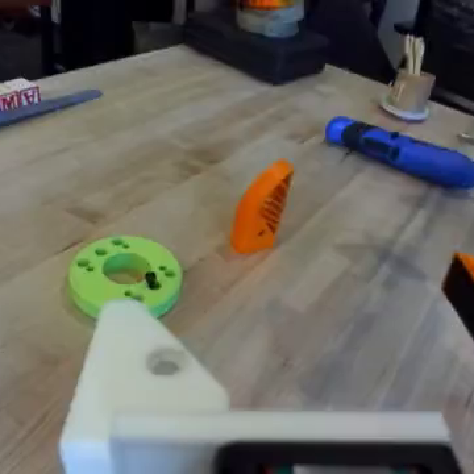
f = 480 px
I'd like to know the width of the ribbed wedge. Roughly is fine. Answer: Around 4 centimetres
Using depth, how far is the ribbed wedge located at (262, 208) from the dark screw located at (154, 279)? Roughly is fine. Answer: Around 12 centimetres
Length of the ribbed wedge? Roughly is fine. Answer: Around 9 centimetres
The ribbed wedge is how far from the camera? Roughly is fine. Answer: Around 43 centimetres
